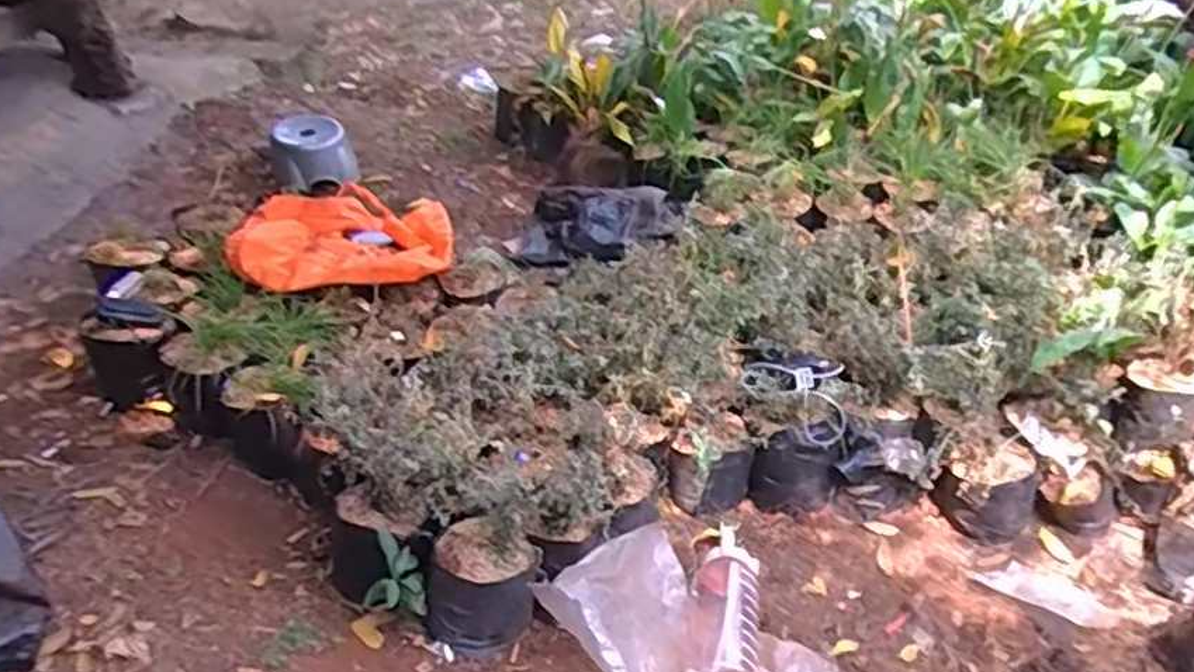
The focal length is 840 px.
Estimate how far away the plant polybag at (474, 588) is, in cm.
123.7
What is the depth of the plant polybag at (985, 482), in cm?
147.7
